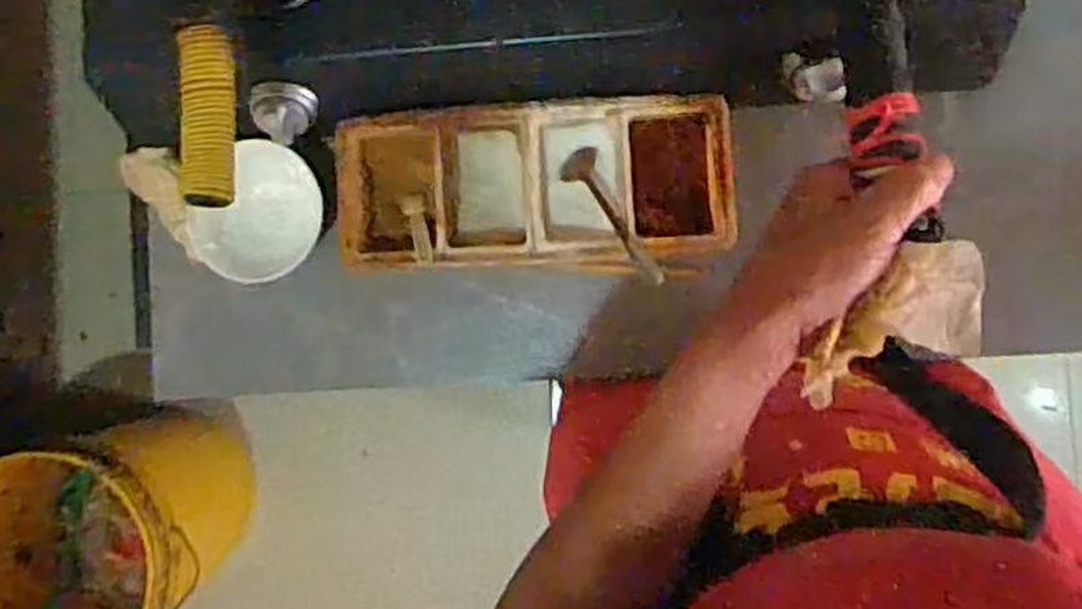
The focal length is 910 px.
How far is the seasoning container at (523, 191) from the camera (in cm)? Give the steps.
Opposite edges: (336, 201), (735, 181)
True size across the line of sight ≈ 32.1 cm
Apparent size = √((735 − 336)² + (201 − 181)²) = 400 px
Depth = focal length × true size ÷ apparent size = 910 × 32.1 ÷ 400 = 73.0 cm
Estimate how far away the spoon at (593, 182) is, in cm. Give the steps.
Opposite edges: (582, 147), (655, 284)
True size across the line of sight ≈ 12.0 cm
Apparent size = √((655 − 582)² + (284 − 147)²) = 155 px
Depth = focal length × true size ÷ apparent size = 910 × 12.0 ÷ 155 = 70.5 cm
